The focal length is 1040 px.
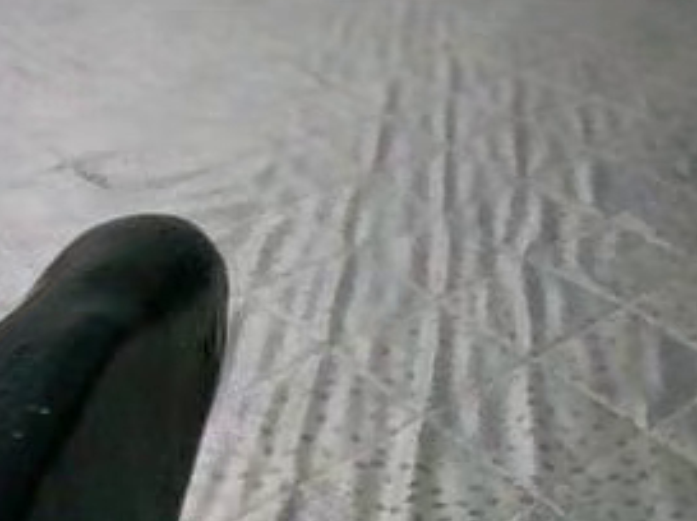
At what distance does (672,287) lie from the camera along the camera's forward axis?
2.502 ft

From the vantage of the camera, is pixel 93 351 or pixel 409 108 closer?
pixel 93 351

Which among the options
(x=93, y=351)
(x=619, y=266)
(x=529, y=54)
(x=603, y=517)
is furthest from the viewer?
(x=529, y=54)

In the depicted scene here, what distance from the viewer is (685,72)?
1092 millimetres

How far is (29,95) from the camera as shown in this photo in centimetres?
111.5

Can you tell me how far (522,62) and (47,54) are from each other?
0.533 m

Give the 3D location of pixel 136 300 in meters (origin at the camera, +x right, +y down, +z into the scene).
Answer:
(-0.017, 0.003, 0.086)

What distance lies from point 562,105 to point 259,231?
0.365m

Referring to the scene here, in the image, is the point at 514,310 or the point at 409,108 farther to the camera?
the point at 409,108

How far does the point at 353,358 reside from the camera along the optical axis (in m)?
0.714

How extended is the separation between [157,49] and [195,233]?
1154 mm

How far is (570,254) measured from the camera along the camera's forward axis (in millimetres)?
807

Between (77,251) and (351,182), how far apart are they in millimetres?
832

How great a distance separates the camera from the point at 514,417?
2.145 feet

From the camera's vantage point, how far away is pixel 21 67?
3.886 feet

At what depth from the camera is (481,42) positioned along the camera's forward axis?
3.904ft

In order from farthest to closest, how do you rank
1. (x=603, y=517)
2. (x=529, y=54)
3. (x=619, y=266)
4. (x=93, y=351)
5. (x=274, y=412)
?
1. (x=529, y=54)
2. (x=619, y=266)
3. (x=274, y=412)
4. (x=603, y=517)
5. (x=93, y=351)

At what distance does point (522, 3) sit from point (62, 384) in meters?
1.286

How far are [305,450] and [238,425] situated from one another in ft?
0.160

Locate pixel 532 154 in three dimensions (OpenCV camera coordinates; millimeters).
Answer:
(171, -99, 950)

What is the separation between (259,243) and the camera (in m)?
0.845

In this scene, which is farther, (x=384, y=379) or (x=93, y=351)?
(x=384, y=379)

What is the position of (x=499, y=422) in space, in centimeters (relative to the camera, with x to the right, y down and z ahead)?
(9.5, 10.2, 65.0)
